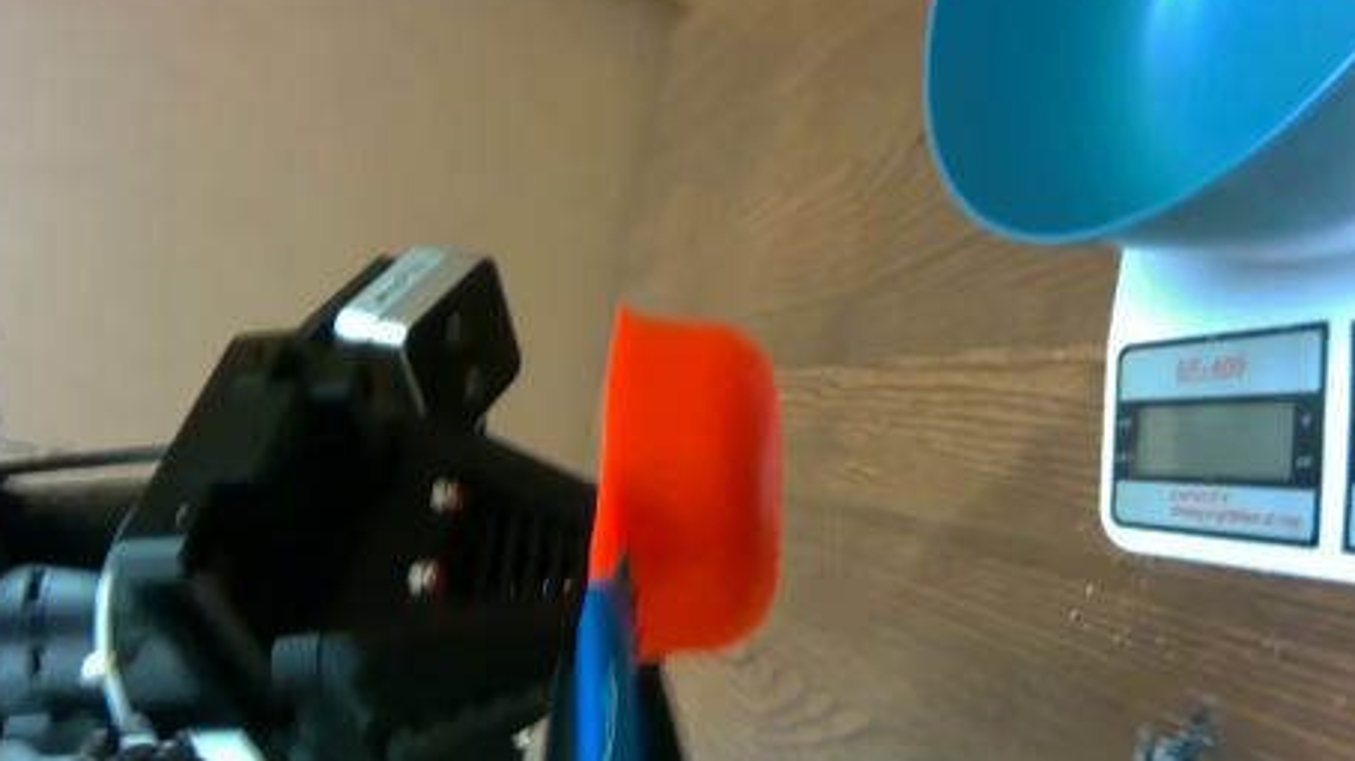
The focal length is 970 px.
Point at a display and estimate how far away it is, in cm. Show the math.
Pixel: (1204, 443)
Edge pixels: (1138, 440), (1293, 440)
Apparent size = 1293 - 1138 = 155 px
Real size ≈ 4.5 cm
Depth = focal length * real size / apparent size = 970 * 4.5 / 155 = 28.2 cm
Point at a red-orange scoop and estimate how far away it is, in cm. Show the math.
Pixel: (693, 452)
Edge pixels: (678, 651), (701, 324)
Apparent size = sqrt((701 - 678)^2 + (651 - 324)^2) = 328 px
Real size ≈ 5.4 cm
Depth = focal length * real size / apparent size = 970 * 5.4 / 328 = 16.0 cm
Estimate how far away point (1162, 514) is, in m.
0.28
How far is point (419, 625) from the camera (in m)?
0.18
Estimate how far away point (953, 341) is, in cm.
42.5
